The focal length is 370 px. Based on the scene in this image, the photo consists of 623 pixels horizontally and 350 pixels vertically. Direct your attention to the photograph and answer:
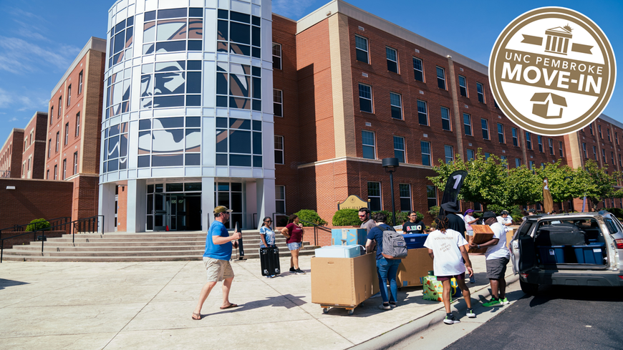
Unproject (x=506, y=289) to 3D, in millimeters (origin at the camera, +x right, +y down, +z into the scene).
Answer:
(4635, 2722, 8758)

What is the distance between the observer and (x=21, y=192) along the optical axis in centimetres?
2578

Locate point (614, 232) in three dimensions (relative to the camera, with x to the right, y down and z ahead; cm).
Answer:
(576, 110, 702)

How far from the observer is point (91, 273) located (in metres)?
11.3

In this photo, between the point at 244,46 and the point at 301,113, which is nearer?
the point at 244,46

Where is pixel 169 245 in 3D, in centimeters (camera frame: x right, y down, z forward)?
(-606, 299, 1572)

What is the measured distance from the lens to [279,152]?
79.4 ft

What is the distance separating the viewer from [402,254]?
21.1ft

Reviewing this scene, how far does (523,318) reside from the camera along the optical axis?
6.15 meters

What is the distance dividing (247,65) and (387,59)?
33.4 ft

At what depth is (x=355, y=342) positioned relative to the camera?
4.93 meters

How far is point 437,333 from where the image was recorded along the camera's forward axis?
5602mm

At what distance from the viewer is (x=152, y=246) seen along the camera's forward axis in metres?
15.5

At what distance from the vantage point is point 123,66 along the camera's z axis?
20.6m

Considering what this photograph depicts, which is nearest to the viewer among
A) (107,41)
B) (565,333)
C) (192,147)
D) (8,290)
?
(565,333)

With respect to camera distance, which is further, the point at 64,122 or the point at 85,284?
the point at 64,122

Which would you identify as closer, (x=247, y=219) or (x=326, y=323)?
(x=326, y=323)

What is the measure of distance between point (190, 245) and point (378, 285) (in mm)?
10610

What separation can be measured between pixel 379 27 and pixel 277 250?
20.0m

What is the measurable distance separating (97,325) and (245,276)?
4936 mm

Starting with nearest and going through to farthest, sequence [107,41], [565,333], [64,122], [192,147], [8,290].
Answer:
1. [565,333]
2. [8,290]
3. [192,147]
4. [107,41]
5. [64,122]

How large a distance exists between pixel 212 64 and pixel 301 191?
9.43 metres

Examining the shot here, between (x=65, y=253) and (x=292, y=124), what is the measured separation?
1465 centimetres
